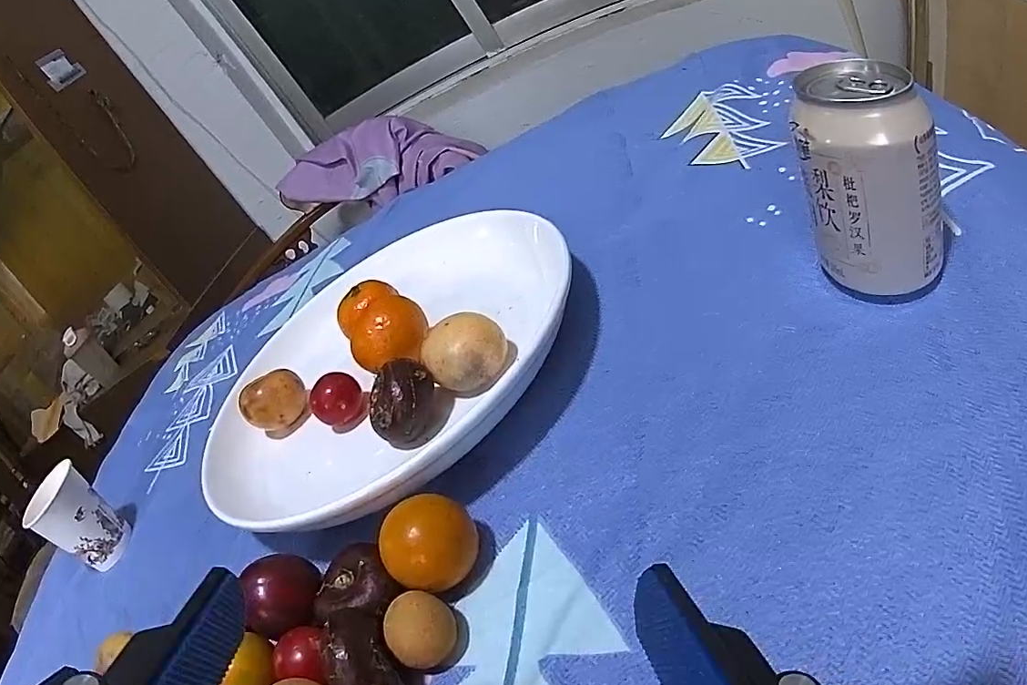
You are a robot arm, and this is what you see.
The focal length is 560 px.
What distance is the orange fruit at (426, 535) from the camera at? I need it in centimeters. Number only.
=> 20.1
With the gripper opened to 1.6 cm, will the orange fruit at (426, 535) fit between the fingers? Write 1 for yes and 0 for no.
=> 0
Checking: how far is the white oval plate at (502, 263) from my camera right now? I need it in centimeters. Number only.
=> 34.1
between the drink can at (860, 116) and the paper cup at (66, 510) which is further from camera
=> paper cup
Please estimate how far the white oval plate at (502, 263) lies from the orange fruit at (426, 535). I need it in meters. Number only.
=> 0.203
